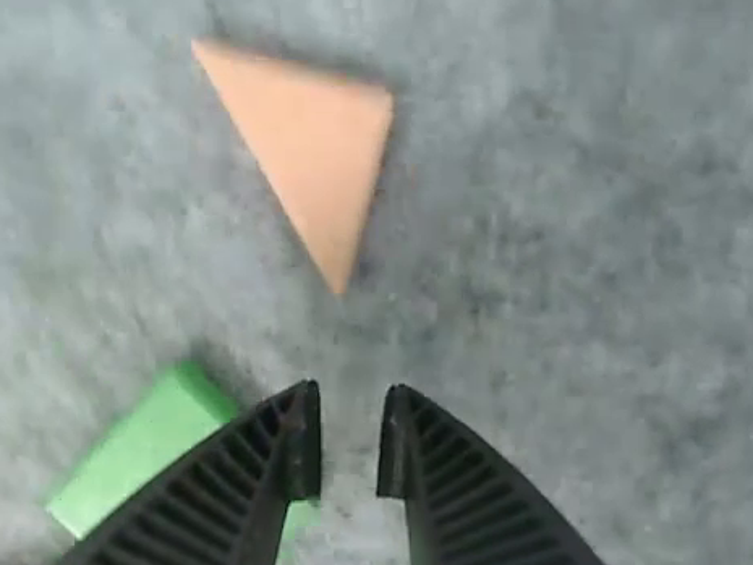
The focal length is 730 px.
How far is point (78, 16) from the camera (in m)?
0.13
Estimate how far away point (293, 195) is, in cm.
12.9
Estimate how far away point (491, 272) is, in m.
0.13
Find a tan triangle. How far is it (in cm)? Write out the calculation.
Pixel: (308, 140)
Edge pixels: (261, 170), (393, 94)
Size in pixels = sqrt((393 - 261)^2 + (170 - 94)^2) = 152 px
Actual size: about 2.6 cm
Distance = focal length * actual size / size in pixels = 730 * 2.6 / 152 = 12.5 cm
